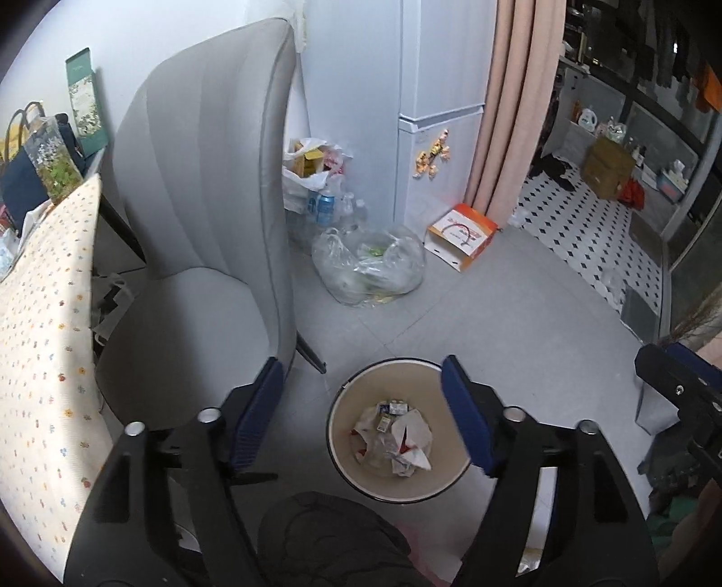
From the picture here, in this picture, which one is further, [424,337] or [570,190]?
[570,190]

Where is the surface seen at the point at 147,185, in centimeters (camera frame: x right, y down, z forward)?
(-42.2, -20.5, 40.1)

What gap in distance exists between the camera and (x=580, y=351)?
84.3 centimetres

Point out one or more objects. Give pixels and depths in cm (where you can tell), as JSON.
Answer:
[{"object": "orange box", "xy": [462, 235], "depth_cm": 105.1}, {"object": "dotted cloth", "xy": [45, 342]}, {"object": "white fridge", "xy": [437, 135], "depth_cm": 74.5}, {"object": "round cream waste bin", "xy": [342, 433]}, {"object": "grey chair", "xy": [198, 216], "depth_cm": 45.5}, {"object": "clear plastic bag", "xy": [370, 267]}]

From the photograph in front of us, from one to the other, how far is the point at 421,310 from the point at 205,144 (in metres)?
0.841

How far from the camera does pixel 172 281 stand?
0.532 metres

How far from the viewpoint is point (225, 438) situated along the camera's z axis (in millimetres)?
65

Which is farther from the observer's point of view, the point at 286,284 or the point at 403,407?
the point at 403,407

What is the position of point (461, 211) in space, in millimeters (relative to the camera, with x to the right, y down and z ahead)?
(442, -339, 1134)

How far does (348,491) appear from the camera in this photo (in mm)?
647

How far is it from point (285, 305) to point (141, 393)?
36.3 cm

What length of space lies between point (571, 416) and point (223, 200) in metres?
1.183

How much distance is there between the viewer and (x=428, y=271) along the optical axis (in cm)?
108.2

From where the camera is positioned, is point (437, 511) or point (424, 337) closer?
point (437, 511)

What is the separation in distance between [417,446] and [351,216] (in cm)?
77.9

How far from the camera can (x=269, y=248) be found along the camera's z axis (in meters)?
0.299

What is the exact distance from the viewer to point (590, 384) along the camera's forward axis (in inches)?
29.95

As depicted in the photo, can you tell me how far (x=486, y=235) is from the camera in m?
1.054
